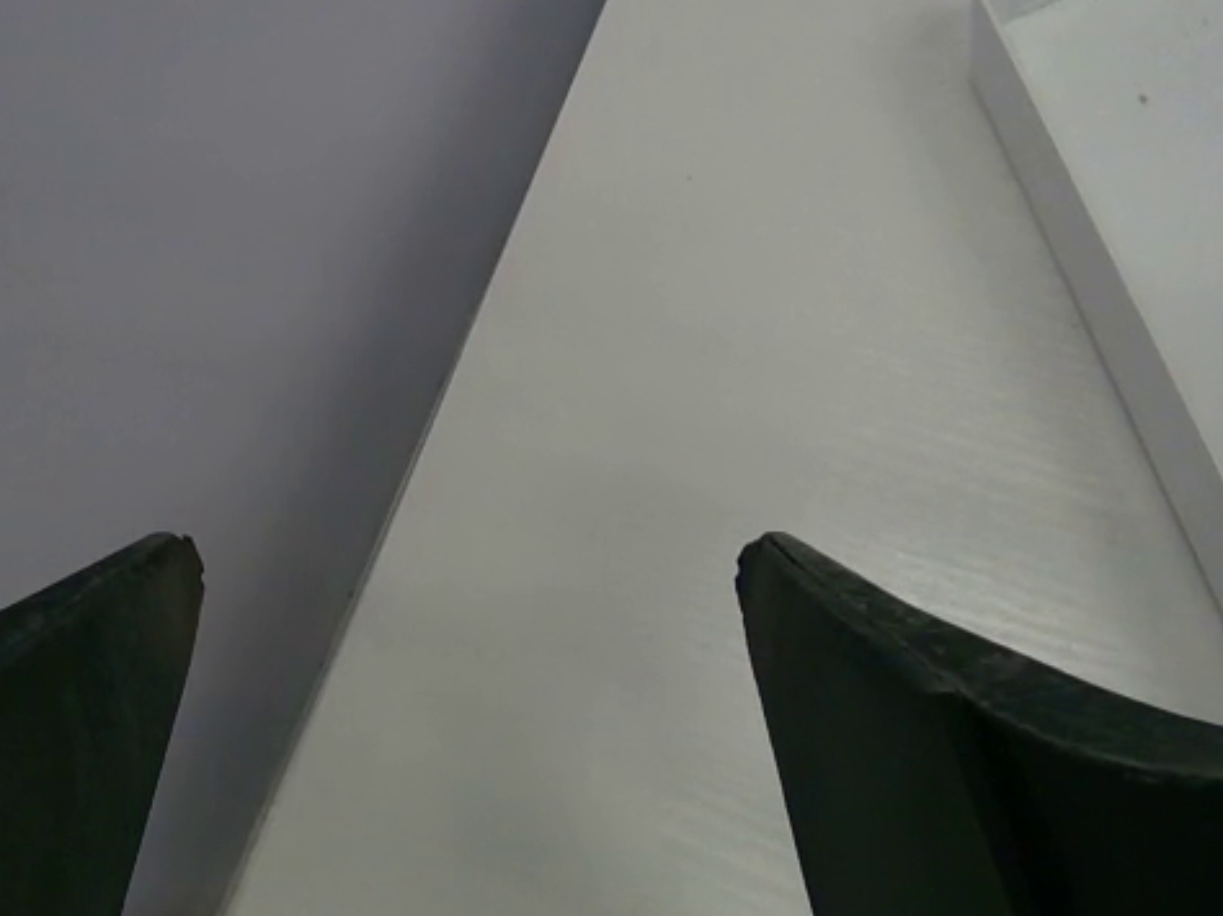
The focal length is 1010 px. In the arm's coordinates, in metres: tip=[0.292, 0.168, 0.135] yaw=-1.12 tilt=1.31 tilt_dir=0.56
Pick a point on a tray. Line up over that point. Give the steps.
Tray: at (1146, 68)
Where the gripper would land: (660, 675)
Error right in the picture ≈ 0.133 m
Error up in the picture ≈ 0.132 m
Picture right, in the arm's axes = (cos(yaw), sin(yaw)) = (cos(-1.12), sin(-1.12)) = (0.436, -0.900)
Picture up, in the arm's axes = (-sin(yaw), cos(yaw)) = (0.900, 0.436)
Move = error right × picture right + error up × picture up = 0.133 × (0.436, -0.900) + 0.132 × (0.900, 0.436) = (0.177, -0.062) m
New position = tip + move = (0.292, 0.168) + (0.177, -0.062) = (0.469, 0.106) m
Distance to move = √(0.177² + (-0.062)²) = 0.188 m
Lined up to begin with (within 0.02 m)? 0.188 ≥ 0.02, so no
